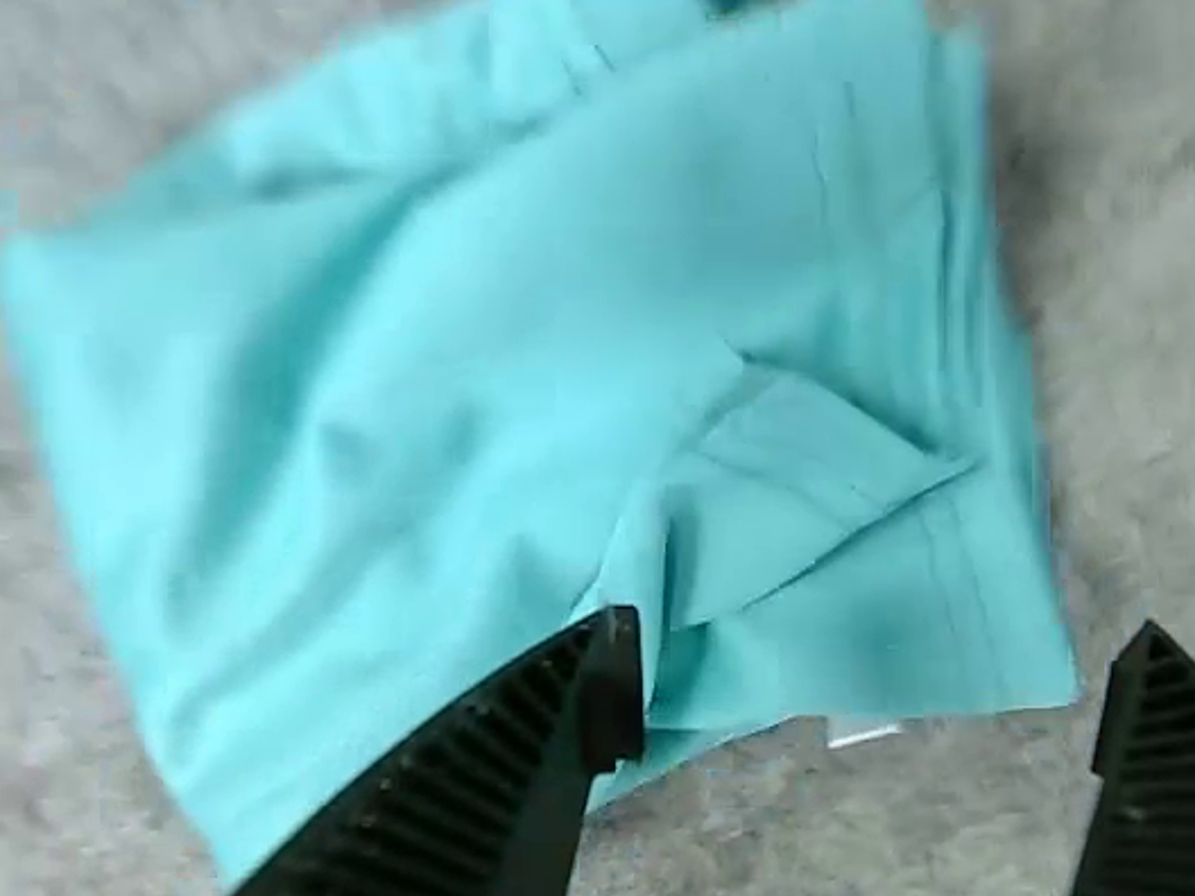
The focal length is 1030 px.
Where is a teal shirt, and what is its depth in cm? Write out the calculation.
Position in the image: (551, 369)
Edge pixels: (53, 484), (1002, 279)
Span in the image = √((1002 - 53)² + (484 - 279)²) = 971 px
Physical span ≈ 19.5 cm
Depth = focal length · physical span / span in the image = 1030 · 19.5 / 971 = 20.7 cm
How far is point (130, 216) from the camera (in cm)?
20.6
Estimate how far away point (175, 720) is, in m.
0.21
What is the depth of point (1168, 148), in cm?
20.8
